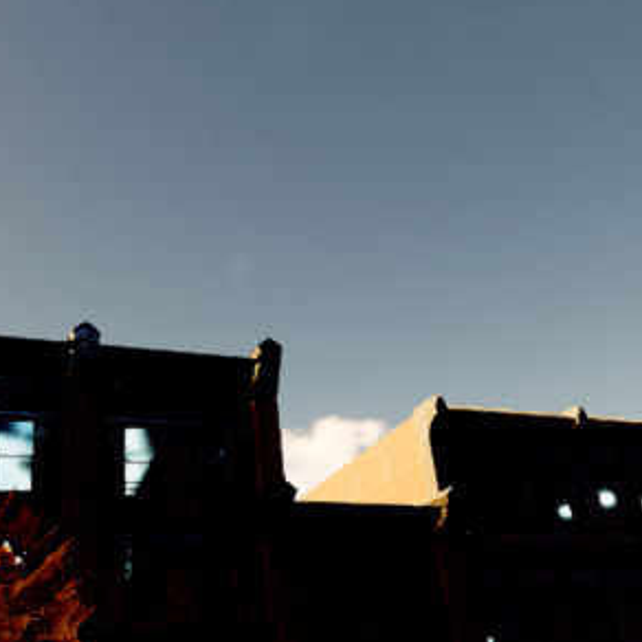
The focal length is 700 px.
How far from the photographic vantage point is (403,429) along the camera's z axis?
2301 cm

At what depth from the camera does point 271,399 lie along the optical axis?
760 inches

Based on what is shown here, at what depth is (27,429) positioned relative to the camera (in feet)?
53.7

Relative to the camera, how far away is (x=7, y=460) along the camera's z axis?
15788mm

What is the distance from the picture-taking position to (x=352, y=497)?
25445 millimetres
